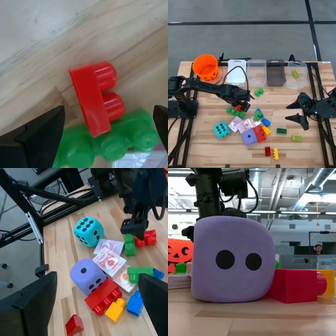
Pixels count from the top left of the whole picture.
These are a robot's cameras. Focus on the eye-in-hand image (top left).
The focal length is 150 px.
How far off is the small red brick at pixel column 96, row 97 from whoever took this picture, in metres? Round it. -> I'd estimate 0.13 metres.
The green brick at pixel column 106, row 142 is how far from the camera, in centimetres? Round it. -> 14 centimetres, roughly.
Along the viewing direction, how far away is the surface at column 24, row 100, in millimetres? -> It's 158 millimetres away.
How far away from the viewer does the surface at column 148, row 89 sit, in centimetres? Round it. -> Around 16 centimetres.
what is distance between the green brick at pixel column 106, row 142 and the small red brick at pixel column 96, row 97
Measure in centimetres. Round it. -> 4 centimetres or so.
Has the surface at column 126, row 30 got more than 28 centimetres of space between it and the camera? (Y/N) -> N
